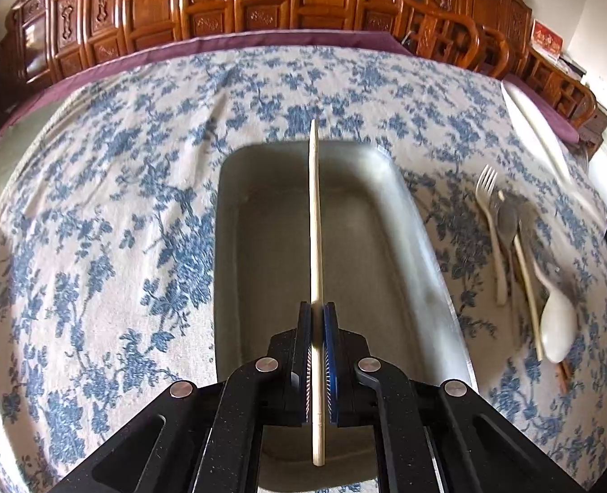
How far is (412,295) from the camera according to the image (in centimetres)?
18.1

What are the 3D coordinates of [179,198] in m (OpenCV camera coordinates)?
(-0.111, -0.042, 0.226)

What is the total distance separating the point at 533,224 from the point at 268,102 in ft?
1.174

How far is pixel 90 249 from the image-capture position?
0.641 ft

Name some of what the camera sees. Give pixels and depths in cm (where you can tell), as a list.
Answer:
- pale wooden chopstick (316,215)
- grey rectangular metal tray (412,224): 16.5 cm

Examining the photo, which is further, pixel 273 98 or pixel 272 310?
pixel 273 98

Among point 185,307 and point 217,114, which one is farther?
point 217,114

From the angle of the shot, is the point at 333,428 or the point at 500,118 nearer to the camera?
the point at 333,428

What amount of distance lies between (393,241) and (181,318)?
16.5 cm

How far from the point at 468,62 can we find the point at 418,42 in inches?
12.60

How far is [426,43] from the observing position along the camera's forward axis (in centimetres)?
70.6

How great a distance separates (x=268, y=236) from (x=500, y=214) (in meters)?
0.224

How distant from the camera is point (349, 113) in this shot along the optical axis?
311 millimetres

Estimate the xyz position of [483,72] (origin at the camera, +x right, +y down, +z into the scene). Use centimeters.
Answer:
(58.4, -57.7, 63.1)

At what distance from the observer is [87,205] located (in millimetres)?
219

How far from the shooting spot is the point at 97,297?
0.572 ft

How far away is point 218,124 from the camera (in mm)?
286

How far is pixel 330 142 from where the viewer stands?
0.196 metres
